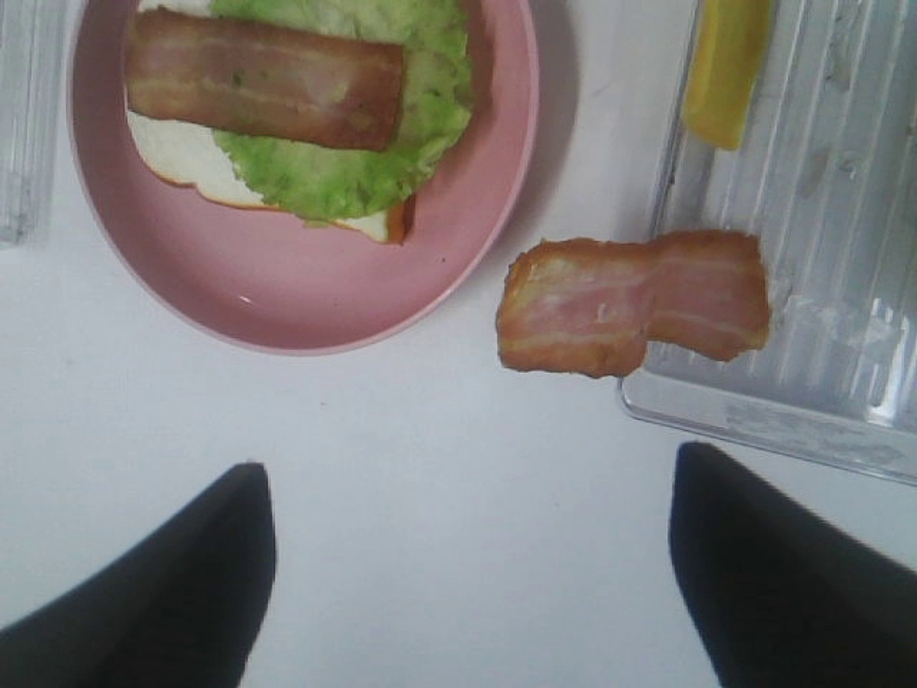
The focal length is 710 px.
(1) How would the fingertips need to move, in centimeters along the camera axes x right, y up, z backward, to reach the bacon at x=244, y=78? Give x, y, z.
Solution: (-8.4, 12.6, -16.4)
